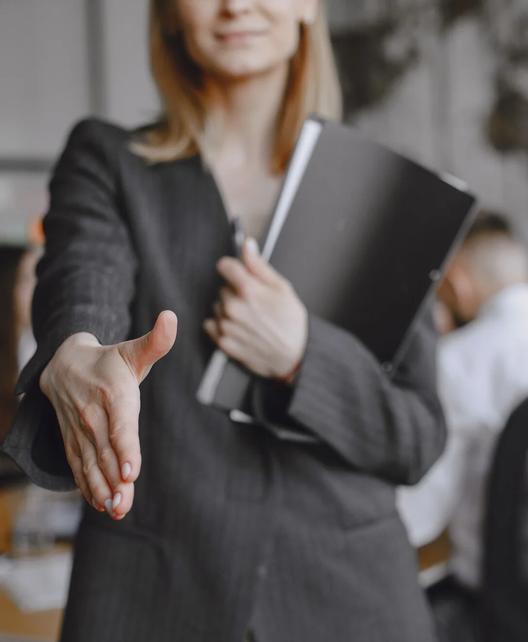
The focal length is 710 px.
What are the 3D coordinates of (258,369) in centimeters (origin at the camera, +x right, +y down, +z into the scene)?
(0, 3, 47)

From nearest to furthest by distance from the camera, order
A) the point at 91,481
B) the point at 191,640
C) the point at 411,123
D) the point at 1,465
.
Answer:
the point at 91,481 → the point at 191,640 → the point at 1,465 → the point at 411,123

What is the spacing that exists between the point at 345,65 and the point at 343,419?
2.31m

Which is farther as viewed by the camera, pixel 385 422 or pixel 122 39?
pixel 122 39

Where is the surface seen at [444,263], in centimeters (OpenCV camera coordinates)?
(13, -4, 50)

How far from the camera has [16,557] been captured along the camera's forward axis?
1.04 metres

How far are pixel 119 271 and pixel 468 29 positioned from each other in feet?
7.39

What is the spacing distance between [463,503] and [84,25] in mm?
2273

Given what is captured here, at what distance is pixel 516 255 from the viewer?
1410mm

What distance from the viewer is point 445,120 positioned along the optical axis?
2.40 meters

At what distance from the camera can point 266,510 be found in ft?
1.54

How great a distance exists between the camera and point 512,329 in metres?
1.18

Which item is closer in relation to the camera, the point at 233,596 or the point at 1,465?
the point at 233,596

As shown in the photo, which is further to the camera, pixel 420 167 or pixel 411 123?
pixel 411 123

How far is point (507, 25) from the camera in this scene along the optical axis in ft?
7.22

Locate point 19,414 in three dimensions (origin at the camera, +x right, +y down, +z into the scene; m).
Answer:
(-0.09, 0.03, 0.26)

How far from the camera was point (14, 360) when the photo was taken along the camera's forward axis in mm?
1731

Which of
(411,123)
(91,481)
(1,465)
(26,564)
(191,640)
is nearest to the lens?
(91,481)

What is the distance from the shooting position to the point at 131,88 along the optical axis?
2.71m

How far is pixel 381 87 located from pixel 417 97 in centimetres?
14

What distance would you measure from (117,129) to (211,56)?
83mm

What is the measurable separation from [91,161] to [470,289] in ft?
3.58

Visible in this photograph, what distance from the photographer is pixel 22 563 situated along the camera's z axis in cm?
99
